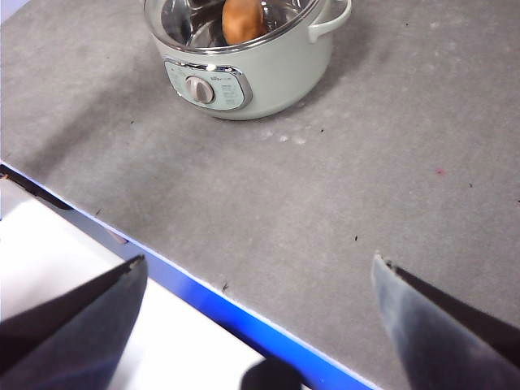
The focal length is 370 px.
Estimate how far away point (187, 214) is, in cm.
47.5
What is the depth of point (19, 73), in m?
0.682
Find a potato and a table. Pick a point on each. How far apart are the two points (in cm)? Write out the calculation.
Potato: pixel (242, 19), depth: about 49.5 cm
Table: pixel (390, 162), depth: about 46.1 cm
Difference across the image: about 27.1 cm
Depth difference = 49.5 - 46.1 = 3.4 cm
Straight-line distance = sqrt(difference across the image^2 + depth difference^2) = sqrt(27.1^2 + 3.4^2) = 27.3 cm
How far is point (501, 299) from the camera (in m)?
0.364
